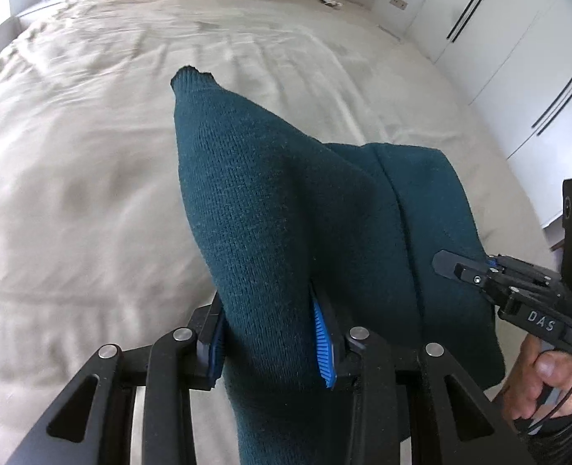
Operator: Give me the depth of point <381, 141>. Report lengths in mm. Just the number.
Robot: 408
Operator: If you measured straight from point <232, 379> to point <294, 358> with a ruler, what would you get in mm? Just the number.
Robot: 26
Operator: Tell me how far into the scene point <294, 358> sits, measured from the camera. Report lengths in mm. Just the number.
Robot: 85
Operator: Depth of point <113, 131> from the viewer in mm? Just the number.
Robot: 244
